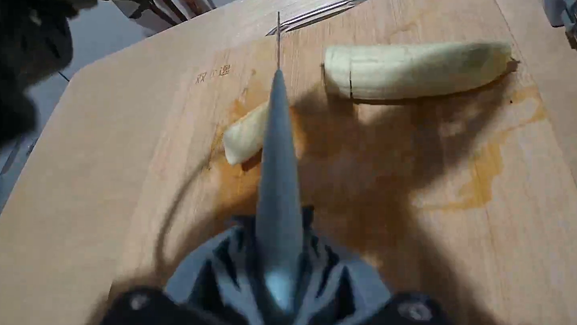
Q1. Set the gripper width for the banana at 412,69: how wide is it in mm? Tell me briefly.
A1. roughly 29 mm

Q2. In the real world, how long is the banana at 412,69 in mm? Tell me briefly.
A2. close to 97 mm

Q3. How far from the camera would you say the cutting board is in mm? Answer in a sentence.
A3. It's roughly 176 mm from the lens.

